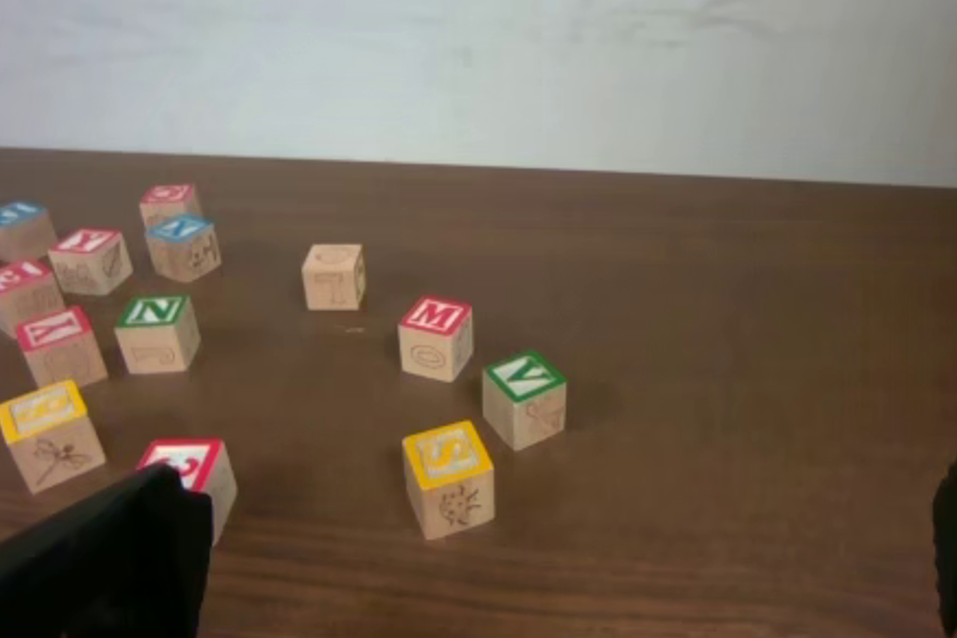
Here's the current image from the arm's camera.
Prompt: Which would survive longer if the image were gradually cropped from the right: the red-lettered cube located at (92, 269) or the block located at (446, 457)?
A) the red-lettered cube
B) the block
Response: A) the red-lettered cube

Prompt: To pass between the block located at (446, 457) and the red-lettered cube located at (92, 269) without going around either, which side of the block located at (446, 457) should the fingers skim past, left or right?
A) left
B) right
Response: A) left

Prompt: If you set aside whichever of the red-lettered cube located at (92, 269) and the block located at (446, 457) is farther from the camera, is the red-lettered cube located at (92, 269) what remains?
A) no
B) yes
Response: A) no

